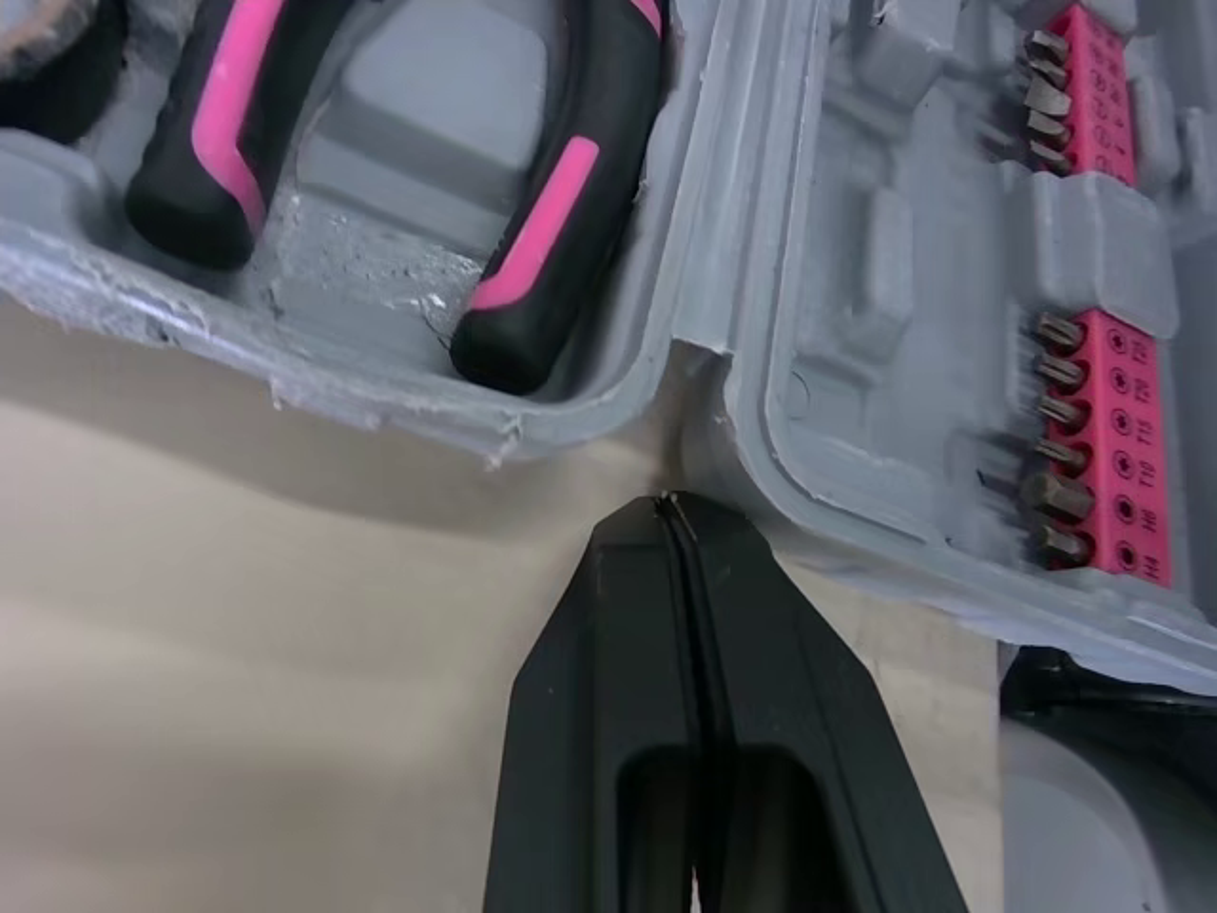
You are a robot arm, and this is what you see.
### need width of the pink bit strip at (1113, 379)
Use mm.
~22 millimeters

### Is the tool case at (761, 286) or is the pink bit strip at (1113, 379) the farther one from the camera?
the pink bit strip

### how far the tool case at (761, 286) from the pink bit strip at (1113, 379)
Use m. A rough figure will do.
~0.07 meters

